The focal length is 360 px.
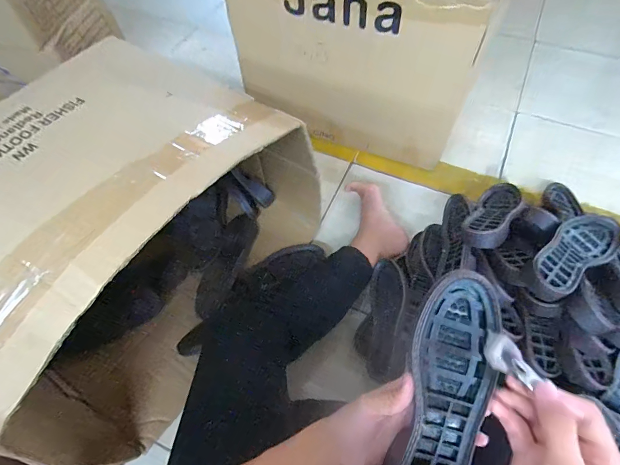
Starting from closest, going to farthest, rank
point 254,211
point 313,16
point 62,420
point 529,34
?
point 62,420 → point 313,16 → point 254,211 → point 529,34

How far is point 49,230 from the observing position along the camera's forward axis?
0.450 meters

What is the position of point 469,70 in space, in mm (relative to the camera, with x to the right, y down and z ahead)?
(327, -331, 725)

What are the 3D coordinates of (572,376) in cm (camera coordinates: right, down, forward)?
(45.8, 25.0, 61.2)

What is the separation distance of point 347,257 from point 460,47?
0.473 m

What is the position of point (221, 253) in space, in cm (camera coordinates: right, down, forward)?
(-21.6, 5.1, 89.0)

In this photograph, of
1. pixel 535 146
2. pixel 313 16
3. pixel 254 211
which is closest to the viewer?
pixel 313 16

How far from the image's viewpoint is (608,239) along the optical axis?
0.648m

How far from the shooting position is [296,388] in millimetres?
904

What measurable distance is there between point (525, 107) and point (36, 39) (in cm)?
142.0

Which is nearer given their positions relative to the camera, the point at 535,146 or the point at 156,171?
the point at 156,171

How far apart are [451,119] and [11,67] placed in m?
1.193

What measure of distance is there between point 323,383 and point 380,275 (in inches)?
12.71

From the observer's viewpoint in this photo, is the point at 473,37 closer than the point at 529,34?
Yes

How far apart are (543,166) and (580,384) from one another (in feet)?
2.100

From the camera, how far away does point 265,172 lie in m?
0.908

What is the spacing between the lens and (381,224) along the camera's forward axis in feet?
2.689

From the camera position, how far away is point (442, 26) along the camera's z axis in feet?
2.214

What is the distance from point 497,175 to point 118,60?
0.951m

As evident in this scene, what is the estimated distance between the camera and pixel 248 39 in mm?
866

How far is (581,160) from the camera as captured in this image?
3.355ft

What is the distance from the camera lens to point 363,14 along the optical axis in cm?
69.9
